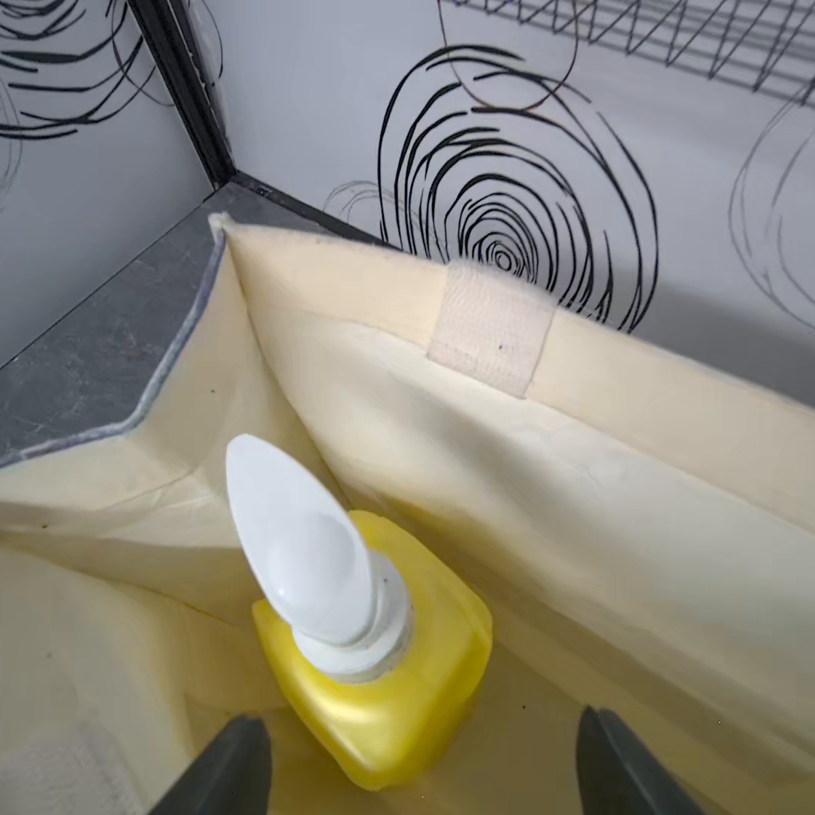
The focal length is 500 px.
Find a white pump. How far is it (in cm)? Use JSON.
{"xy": [333, 587], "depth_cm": 11.2}
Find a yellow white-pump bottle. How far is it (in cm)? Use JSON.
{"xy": [372, 624], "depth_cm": 12.7}
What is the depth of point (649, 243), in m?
0.41
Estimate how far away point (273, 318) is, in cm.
18.5
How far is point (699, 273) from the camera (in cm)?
40.0
